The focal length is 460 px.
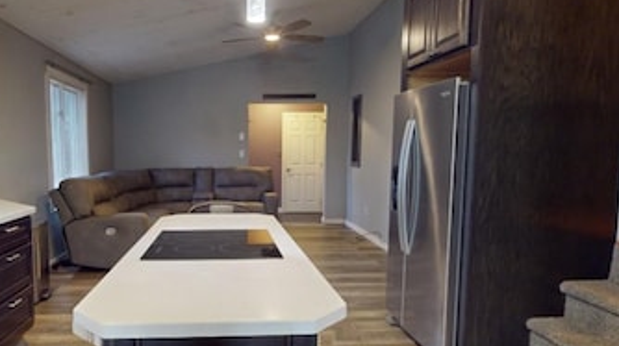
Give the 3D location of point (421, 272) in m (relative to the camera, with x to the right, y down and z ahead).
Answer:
(0.64, 0.61, 2.90)

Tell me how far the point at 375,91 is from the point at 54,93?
3.91 m

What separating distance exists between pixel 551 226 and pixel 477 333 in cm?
68

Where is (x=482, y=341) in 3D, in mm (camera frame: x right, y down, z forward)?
(893, 907, 2620)

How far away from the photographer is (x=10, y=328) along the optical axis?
2.42 meters

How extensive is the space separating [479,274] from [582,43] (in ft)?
4.17

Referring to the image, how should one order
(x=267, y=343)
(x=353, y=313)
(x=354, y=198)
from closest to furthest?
(x=267, y=343) < (x=353, y=313) < (x=354, y=198)

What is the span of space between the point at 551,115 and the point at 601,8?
1.88 feet

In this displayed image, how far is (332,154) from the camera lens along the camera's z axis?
752 cm

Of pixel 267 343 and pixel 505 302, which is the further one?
pixel 505 302

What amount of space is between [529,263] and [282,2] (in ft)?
12.0

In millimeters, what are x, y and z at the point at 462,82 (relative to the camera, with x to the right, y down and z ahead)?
(762, -467, 2586)

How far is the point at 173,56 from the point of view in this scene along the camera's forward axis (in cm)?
610

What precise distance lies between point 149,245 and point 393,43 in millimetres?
4477

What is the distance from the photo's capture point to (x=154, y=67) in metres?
6.51

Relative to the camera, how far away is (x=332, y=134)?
7544mm

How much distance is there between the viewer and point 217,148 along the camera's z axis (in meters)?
7.37

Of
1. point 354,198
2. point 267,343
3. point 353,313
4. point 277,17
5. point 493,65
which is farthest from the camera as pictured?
point 354,198

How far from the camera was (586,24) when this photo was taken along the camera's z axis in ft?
8.49

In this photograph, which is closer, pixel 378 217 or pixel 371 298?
pixel 371 298

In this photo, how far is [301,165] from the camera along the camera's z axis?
29.7 ft

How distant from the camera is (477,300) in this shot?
2605mm

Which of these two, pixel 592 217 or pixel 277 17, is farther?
pixel 277 17
